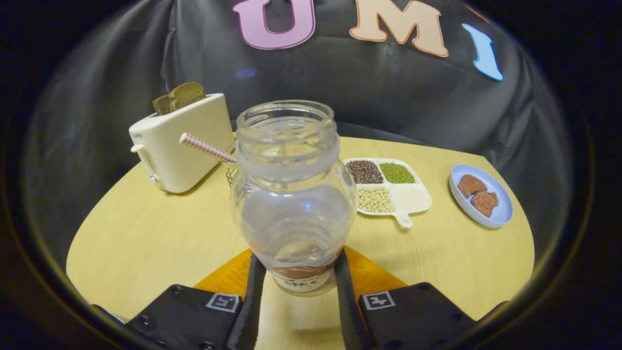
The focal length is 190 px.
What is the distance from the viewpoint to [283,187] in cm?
6.8

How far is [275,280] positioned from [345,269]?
4.71 inches

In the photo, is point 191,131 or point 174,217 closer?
point 174,217

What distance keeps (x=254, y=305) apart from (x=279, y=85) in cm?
64.4

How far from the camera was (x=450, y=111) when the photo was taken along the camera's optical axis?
447mm

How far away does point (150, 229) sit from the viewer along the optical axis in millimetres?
222

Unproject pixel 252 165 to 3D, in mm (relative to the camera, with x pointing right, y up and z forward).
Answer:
(-21, 4, 63)

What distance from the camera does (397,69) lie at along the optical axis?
42.7 centimetres

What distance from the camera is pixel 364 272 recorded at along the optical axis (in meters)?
0.098

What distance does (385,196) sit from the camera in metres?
0.269

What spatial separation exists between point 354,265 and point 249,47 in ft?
2.334

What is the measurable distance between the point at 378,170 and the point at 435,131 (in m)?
0.390

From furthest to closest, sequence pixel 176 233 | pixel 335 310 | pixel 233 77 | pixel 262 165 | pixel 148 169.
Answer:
pixel 233 77, pixel 148 169, pixel 176 233, pixel 335 310, pixel 262 165

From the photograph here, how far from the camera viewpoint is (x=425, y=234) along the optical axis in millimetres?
222

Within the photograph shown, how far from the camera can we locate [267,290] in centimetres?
16.8

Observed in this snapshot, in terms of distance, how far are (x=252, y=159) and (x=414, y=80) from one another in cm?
59.6

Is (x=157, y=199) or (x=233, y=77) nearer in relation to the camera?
(x=157, y=199)

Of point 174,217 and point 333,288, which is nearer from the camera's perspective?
point 333,288

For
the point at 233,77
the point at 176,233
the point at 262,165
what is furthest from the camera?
the point at 233,77

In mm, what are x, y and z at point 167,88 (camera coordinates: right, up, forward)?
(-658, 470, 577)

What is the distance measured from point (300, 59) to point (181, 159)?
478 mm

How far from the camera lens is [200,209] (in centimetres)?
26.4

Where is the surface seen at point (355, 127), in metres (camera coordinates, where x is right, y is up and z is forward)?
(0.149, 0.179, 0.586)
